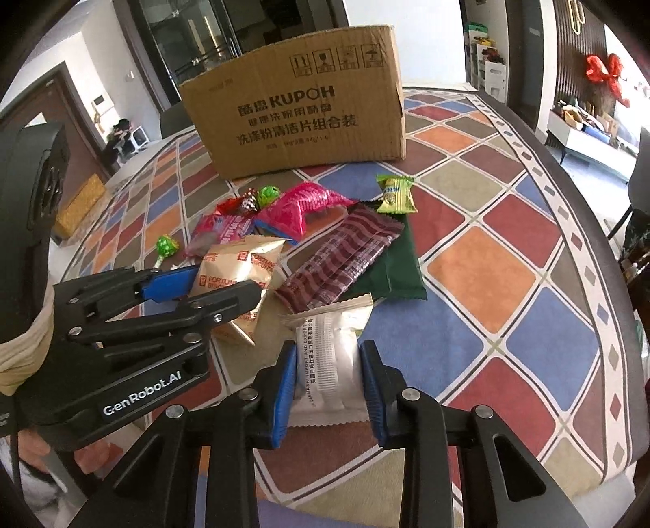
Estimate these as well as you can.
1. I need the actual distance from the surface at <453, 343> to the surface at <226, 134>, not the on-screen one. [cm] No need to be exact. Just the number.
30
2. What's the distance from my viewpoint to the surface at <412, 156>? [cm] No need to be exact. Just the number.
25
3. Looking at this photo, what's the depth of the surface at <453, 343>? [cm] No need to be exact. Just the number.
13
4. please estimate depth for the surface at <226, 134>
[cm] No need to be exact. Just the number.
23
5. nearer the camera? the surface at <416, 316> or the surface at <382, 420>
surface at <382, 420>
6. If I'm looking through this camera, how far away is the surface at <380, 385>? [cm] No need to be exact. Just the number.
8
